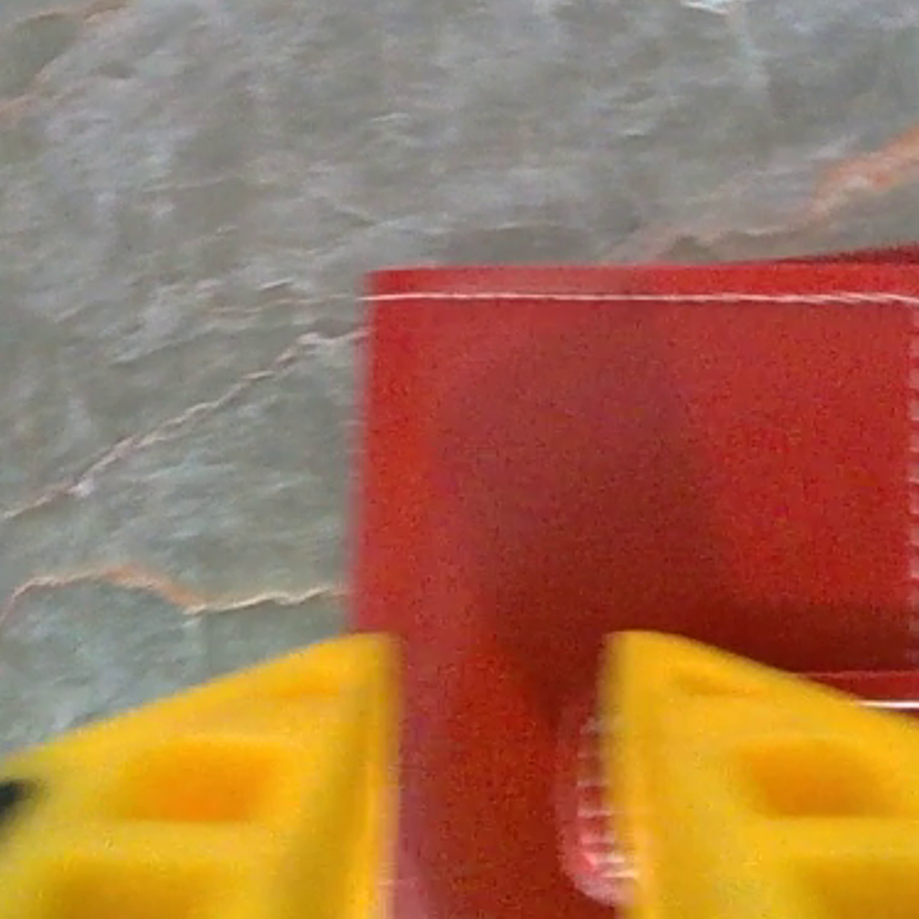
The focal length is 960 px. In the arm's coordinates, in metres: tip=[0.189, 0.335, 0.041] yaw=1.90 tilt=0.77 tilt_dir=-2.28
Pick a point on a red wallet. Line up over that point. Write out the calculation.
Red wallet: at (694, 527)
Spot straight below the gripper: (510, 682)
Offset right in the picture ≈ 0.018 m
Offset up in the picture ≈ 0.015 m
Picture right, in the arm's axes = (cos(yaw), sin(yaw)) = (cos(1.90), sin(1.90)) = (-0.323, 0.946)
Picture up, in the arm's axes = (-sin(yaw), cos(yaw)) = (-0.946, -0.323)
Move = offset right * picture right + offset up * picture up = 0.018 * (-0.323, 0.946) + 0.015 * (-0.946, -0.323) = (-0.020, 0.012) m
New position = tip + move = (0.189, 0.335) + (-0.020, 0.012) = (0.169, 0.347) m
Length of the move = sqrt((-0.020)^2 + 0.012^2) = 0.023 m
Lined up to begin with (within 0.02 m)? 0.023 >= 0.02, so no
